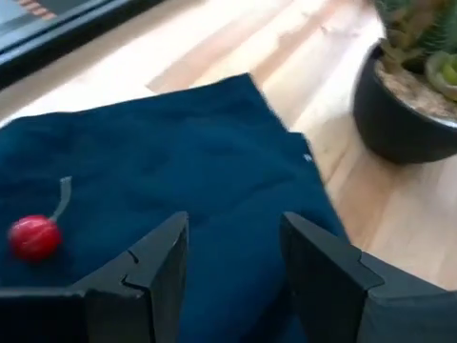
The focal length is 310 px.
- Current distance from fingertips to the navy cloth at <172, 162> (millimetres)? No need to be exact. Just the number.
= 107
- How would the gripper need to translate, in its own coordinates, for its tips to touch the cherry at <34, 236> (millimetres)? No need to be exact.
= 100 left, 28 down and 39 forward
